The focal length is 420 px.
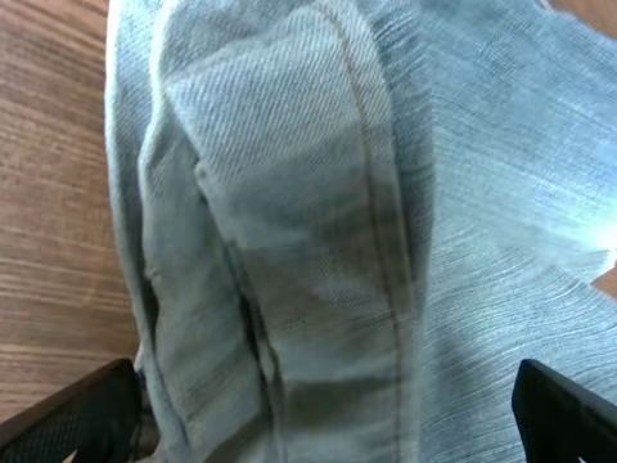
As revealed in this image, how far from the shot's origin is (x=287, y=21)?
104 millimetres

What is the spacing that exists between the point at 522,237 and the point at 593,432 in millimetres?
125

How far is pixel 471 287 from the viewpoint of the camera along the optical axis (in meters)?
0.170

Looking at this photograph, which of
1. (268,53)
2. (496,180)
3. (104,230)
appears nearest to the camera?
(268,53)

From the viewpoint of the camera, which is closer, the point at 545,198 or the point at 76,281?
the point at 76,281

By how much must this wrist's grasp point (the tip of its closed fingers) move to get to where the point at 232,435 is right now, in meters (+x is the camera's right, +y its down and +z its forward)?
(-0.028, 0.031, 0.038)

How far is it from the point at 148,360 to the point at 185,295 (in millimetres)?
24

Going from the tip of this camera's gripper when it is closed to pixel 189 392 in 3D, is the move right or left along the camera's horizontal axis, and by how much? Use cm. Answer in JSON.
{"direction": "left", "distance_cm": 3.9}

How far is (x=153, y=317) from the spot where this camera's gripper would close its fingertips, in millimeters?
57

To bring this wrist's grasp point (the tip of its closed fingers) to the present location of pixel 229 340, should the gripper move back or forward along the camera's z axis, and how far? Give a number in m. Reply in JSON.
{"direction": "forward", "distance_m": 0.034}

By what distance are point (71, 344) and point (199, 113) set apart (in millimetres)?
84

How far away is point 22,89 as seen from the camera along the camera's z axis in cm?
10.7

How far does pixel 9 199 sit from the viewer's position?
0.371 ft

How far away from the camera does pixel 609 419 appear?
0.207 ft

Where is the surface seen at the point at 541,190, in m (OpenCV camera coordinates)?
(0.101, -0.018, 0.175)

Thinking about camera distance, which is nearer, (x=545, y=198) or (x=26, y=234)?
(x=26, y=234)

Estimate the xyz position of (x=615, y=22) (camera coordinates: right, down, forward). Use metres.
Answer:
(0.159, -0.108, 0.206)

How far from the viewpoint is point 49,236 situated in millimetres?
120

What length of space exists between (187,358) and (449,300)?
0.104 m

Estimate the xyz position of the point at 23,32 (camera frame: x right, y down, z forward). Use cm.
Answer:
(-6.8, -4.8, 10.3)

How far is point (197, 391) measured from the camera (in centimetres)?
12.7

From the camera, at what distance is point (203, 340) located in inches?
4.94

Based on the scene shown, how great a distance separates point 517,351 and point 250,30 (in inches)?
6.34

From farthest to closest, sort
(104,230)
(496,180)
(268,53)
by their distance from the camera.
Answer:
(496,180) → (104,230) → (268,53)

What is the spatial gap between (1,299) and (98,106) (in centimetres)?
6.0

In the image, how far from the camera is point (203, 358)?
0.126m
